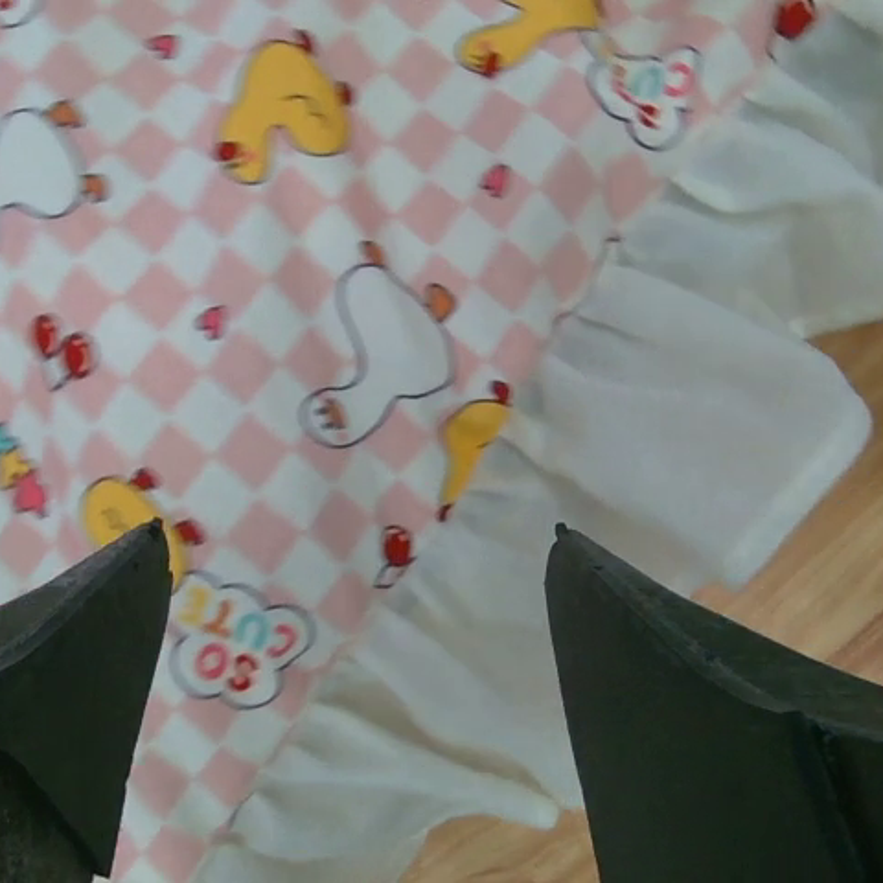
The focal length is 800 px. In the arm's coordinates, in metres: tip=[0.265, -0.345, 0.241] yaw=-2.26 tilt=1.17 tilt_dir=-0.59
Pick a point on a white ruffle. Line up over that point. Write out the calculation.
White ruffle: pixel (690, 427)
Spot straight below the gripper: (433, 591)
Error right in the image ≈ 0.076 m
Error up in the image ≈ 0.043 m
Image right, in the arm's axes = (cos(yaw), sin(yaw)) = (cos(-2.26), sin(-2.26)) = (-0.636, -0.772)
Image up, in the arm's axes = (-sin(yaw), cos(yaw)) = (0.772, -0.636)
Move = error right · image right + error up · image up = 0.076 · (-0.636, -0.772) + 0.043 · (0.772, -0.636) = (-0.015, -0.086) m
Goal = tip + move = (0.265, -0.345) + (-0.015, -0.086) = (0.250, -0.431) m
Distance to move = √((-0.015)² + (-0.086)²) = 0.087 m
Lined up before the move (within 0.02 m)? 0.087 ≥ 0.02, so no
